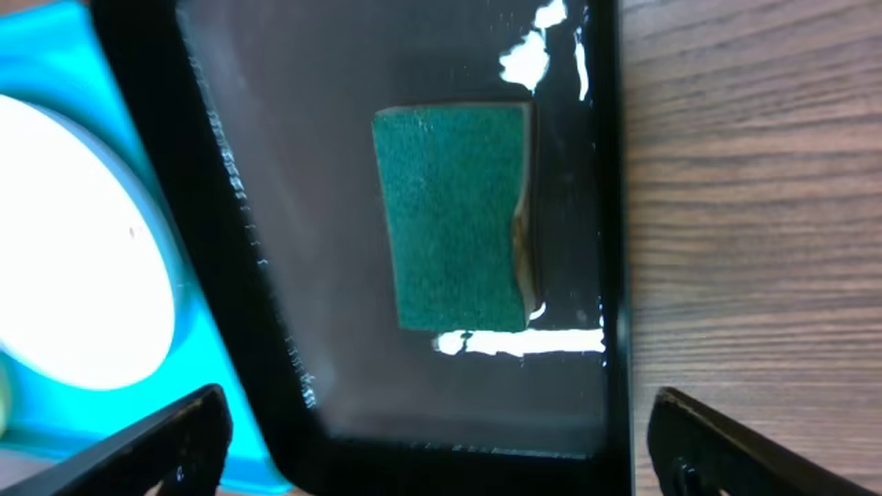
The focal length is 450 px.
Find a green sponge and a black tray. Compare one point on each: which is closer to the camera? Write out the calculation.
Green sponge: pixel (455, 222), depth ~ 17.2 cm
Black tray: pixel (319, 207), depth ~ 21.6 cm
Comparison: 17.2 < 21.6
Answer: green sponge
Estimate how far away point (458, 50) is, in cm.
17.2
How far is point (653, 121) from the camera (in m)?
0.166
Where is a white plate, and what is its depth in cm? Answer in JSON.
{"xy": [69, 248], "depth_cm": 26.9}
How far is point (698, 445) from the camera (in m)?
0.078
